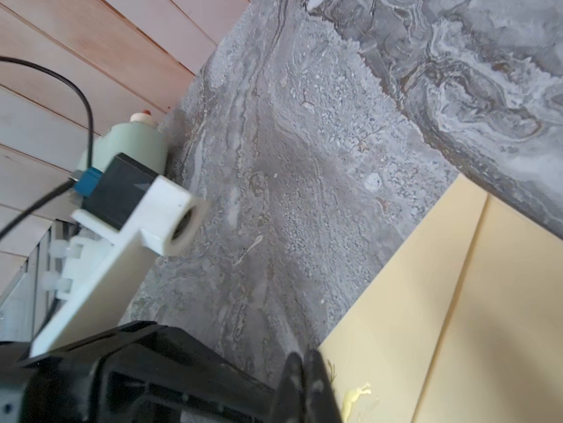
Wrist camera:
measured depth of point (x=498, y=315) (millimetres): 125
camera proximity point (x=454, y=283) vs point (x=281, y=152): point (x=454, y=283)
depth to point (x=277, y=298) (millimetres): 199
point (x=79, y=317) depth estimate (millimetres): 150
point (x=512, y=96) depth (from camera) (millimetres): 144
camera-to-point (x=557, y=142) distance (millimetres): 127
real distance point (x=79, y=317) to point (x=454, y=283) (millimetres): 160
